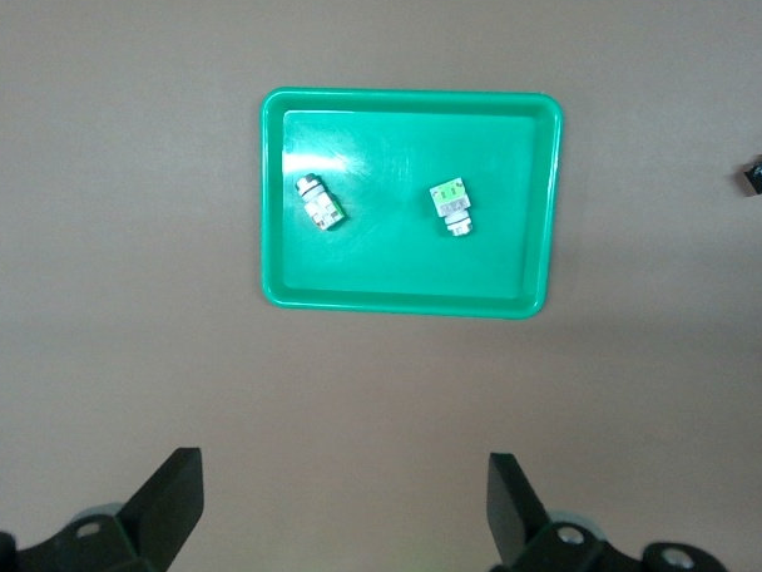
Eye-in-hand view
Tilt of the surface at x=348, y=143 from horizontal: 1 deg
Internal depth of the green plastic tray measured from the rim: 0.9 inches
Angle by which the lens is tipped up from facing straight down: 10 deg
